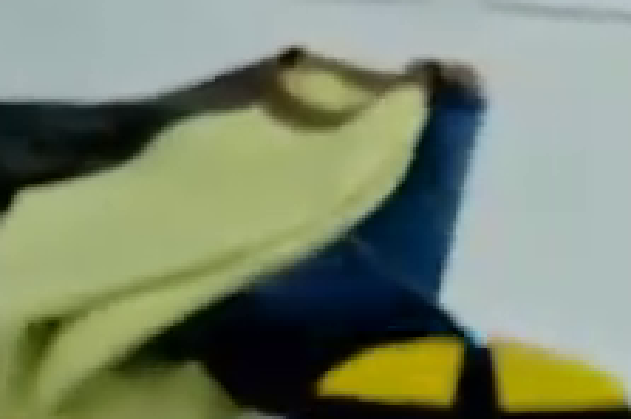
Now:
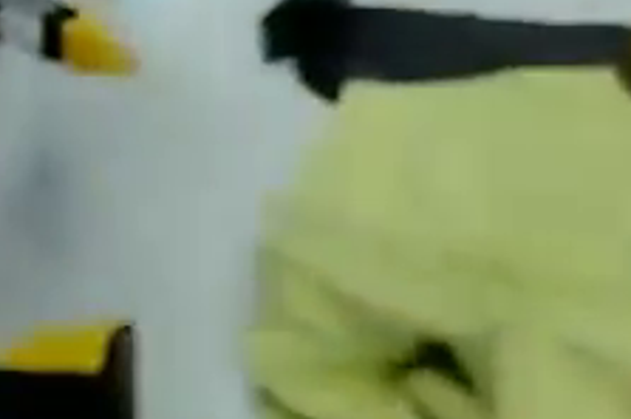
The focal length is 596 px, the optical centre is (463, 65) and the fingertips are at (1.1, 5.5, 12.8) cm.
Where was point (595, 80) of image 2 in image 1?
[241, 111]
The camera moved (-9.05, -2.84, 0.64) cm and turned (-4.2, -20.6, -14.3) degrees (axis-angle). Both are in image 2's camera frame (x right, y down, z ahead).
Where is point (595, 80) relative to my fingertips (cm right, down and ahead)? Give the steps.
Match in image 1: (241, 111)
Lens distortion: too large to triangulate
Depth by eye: about 36.6 cm
Right of the camera: about 8.3 cm
Down from the camera: about 0.9 cm
Offset = (right, down, depth) - fingertips = (8.3, 0.9, 36.6) - (1.1, 5.5, 12.8) = (7.2, -4.6, 23.8) cm
Between the fingers? no
